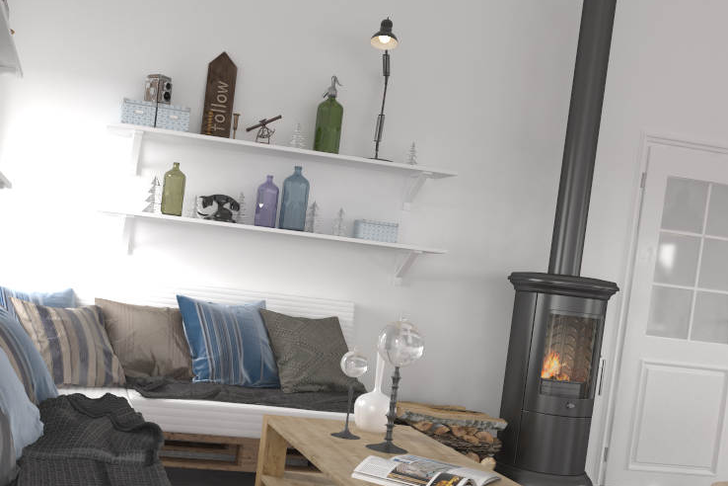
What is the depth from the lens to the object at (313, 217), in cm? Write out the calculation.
Edge pixels: (315, 202), (311, 233)
True size across the view ≈ 16.3 cm
Size in pixels = √((315 − 311)² + (233 − 202)²) = 31 px
Focal length ≈ 870 px
Depth = focal length × true size ÷ size in pixels = 870 × 16.3 ÷ 31 = 457.5 cm
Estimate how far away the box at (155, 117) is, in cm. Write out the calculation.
Edge pixels: (121, 110), (189, 120)
True size across the view ≈ 34.8 cm
Size in pixels = √((189 − 121)² + (120 − 110)²) = 69 px
Depth = focal length × true size ÷ size in pixels = 870 × 34.8 ÷ 69 = 438.8 cm
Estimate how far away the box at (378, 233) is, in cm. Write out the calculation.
Edge pixels: (354, 228), (397, 233)
True size across the view ≈ 23.3 cm
Size in pixels = √((397 − 354)² + (233 − 228)²) = 43 px
Depth = focal length × true size ÷ size in pixels = 870 × 23.3 ÷ 43 = 471.4 cm
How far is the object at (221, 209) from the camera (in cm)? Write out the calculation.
Edge pixels: (202, 207), (239, 207)
True size across the view ≈ 19.2 cm
Size in pixels = 239 − 202 = 37 px
Depth = focal length × true size ÷ size in pixels = 870 × 19.2 ÷ 37 = 451.5 cm
